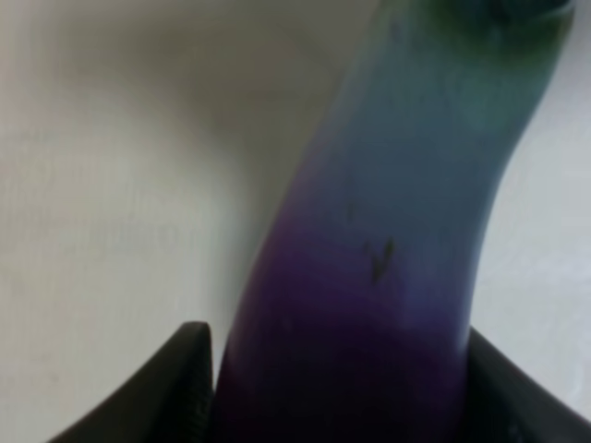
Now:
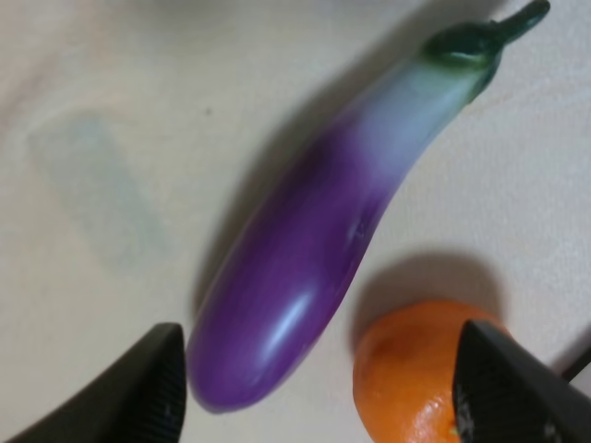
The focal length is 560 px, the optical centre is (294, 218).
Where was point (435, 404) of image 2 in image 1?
out of view
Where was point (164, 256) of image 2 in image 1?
out of view
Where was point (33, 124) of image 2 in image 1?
out of view
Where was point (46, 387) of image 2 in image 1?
out of view
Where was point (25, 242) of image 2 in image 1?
out of view
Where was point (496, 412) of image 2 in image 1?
on the gripper
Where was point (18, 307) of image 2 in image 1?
out of view
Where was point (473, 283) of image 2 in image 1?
out of view
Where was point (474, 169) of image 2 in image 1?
out of view
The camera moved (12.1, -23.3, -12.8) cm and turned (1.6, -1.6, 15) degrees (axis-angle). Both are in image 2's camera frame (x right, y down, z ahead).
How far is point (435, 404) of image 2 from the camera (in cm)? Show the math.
In image 1: out of view, so can't triangulate
Depth by eye: about 19.5 cm
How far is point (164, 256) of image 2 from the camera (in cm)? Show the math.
In image 1: out of view, so can't triangulate
Depth by eye: about 22.1 cm
